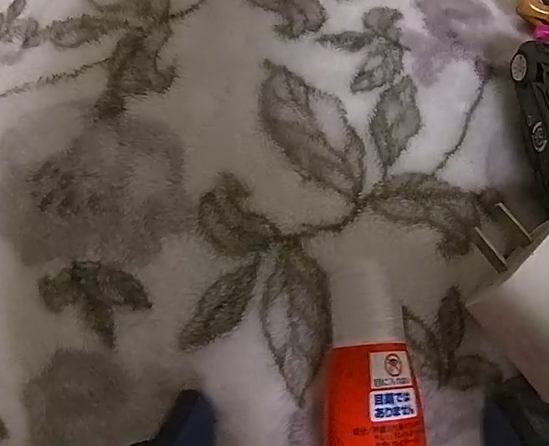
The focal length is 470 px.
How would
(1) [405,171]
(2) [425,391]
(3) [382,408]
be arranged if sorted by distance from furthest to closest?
(1) [405,171] > (2) [425,391] > (3) [382,408]

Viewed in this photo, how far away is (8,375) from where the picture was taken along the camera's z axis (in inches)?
4.72

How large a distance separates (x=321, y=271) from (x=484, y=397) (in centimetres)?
6.3

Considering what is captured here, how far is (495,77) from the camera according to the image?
0.16 meters

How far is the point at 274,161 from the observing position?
0.14 m

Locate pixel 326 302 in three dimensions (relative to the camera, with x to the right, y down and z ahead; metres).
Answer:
(0.015, 0.022, 0.130)

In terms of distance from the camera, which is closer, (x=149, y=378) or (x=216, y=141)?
(x=149, y=378)

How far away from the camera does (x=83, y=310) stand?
0.417 feet

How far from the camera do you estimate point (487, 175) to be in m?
0.15

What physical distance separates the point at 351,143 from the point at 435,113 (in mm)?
34

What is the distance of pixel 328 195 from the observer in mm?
141

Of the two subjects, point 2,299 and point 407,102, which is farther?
point 407,102

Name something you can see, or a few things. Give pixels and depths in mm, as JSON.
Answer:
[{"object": "orange bottle", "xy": [376, 439], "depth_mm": 100}]

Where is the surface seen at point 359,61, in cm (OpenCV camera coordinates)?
(2.9, -5.9, 15.9)

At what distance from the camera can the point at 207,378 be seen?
12.2 centimetres

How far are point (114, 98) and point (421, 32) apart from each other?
11.6cm

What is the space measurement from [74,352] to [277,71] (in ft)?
0.36

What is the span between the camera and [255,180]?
14.2cm
